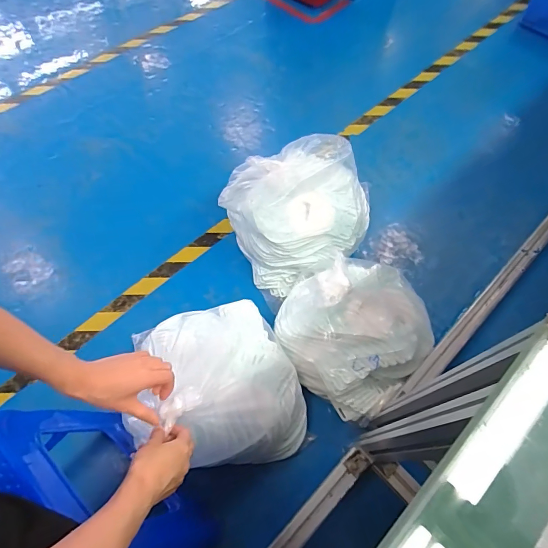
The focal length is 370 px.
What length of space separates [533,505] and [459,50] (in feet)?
5.406

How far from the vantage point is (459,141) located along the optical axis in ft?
4.516

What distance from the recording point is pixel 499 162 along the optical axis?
136.8 cm

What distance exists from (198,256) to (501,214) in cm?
102.2

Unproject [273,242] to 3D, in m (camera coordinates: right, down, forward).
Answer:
(-0.002, -0.078, 0.891)

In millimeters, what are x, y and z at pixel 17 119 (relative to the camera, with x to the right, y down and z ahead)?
(-940, -566, 1341)

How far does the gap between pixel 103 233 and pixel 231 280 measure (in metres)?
0.441

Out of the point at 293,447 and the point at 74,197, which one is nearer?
the point at 293,447

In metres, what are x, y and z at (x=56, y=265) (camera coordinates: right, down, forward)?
(-0.640, -0.026, 1.078)

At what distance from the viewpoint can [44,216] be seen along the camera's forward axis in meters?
1.146

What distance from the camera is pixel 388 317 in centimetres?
81.5

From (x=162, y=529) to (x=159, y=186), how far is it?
0.989 meters

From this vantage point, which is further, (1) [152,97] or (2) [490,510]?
(1) [152,97]

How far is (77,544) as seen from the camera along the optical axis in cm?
29.7

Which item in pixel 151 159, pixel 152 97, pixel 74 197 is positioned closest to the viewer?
pixel 74 197

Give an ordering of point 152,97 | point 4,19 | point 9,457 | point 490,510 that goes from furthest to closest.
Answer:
point 4,19 > point 152,97 > point 490,510 > point 9,457

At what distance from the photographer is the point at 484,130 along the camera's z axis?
4.674 feet

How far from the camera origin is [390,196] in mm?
1204

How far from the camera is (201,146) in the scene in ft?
4.293

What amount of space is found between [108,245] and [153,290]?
8.86 inches

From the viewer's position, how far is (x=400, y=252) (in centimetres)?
106.4

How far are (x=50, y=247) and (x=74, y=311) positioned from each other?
229 millimetres
